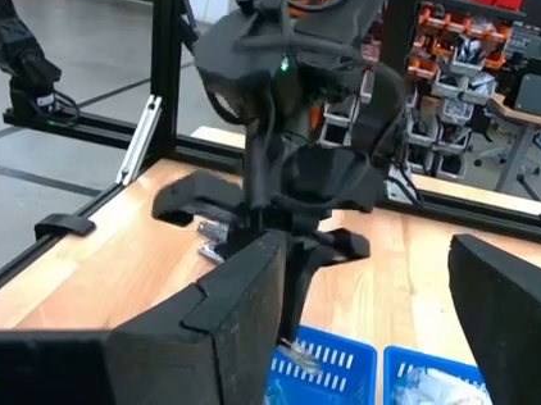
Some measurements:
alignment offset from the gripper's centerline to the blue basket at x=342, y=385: Right: 1 cm / down: 24 cm.
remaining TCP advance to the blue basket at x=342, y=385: 17 cm.
